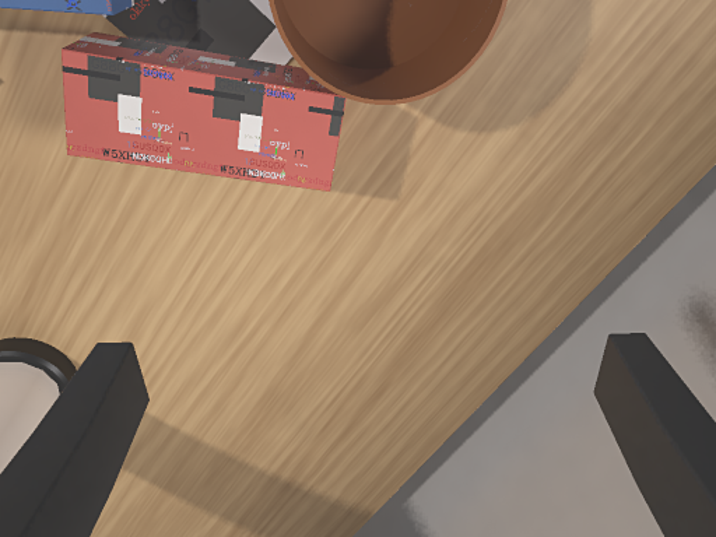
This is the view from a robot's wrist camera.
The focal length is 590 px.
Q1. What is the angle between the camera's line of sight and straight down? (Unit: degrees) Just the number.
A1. 30

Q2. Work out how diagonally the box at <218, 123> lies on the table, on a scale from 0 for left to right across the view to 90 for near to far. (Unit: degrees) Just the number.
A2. 11

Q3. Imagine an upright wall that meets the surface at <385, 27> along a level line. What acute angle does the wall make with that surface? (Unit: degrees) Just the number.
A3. 90

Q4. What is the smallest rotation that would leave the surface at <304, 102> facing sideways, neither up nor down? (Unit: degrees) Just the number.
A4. 90

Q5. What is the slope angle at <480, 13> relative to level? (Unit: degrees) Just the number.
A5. 90

